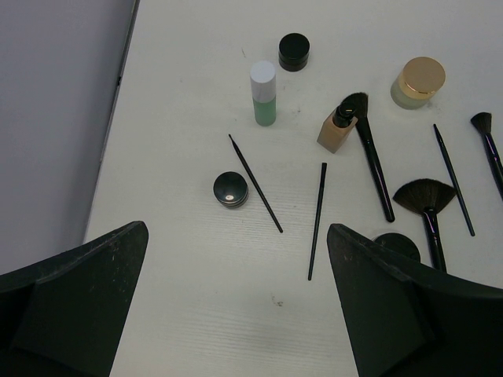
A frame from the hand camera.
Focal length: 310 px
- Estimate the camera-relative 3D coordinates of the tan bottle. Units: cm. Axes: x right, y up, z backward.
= (10.9, 8.1, -37.0)
